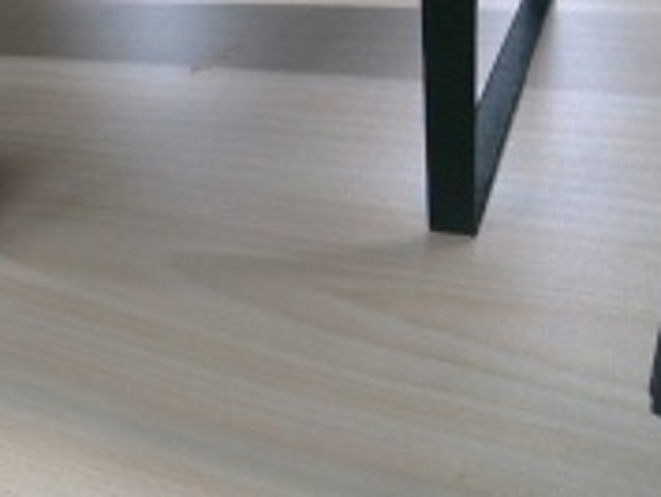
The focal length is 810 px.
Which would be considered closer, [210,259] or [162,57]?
[210,259]

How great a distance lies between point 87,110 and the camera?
38.6 cm

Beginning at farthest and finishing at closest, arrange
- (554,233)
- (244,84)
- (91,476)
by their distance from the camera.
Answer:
1. (244,84)
2. (554,233)
3. (91,476)

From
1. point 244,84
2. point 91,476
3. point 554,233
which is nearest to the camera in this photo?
point 91,476

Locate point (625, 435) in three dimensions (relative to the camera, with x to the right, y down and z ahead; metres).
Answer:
(0.072, 0.046, 0.213)

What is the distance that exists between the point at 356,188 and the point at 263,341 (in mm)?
91

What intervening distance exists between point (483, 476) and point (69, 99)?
28.9cm

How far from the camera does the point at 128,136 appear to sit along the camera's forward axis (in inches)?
14.20

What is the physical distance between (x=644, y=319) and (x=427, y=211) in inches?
2.99

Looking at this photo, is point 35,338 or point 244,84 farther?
point 244,84

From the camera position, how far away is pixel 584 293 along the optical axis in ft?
0.845

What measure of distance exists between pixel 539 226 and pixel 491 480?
0.111m

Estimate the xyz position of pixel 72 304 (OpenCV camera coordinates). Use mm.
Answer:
(-86, 19, 262)

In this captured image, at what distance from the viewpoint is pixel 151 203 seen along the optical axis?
0.313 m

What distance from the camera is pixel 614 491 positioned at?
0.199m

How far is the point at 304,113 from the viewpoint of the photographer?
14.57 inches

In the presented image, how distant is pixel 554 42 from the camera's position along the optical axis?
417mm

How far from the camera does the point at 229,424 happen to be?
219 millimetres

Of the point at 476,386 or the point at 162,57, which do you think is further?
the point at 162,57

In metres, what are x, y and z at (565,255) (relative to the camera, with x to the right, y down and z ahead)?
(0.075, 0.002, 0.273)

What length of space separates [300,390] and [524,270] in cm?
8.6

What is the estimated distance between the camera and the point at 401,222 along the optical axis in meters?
0.294

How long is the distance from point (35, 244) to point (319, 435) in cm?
14.1
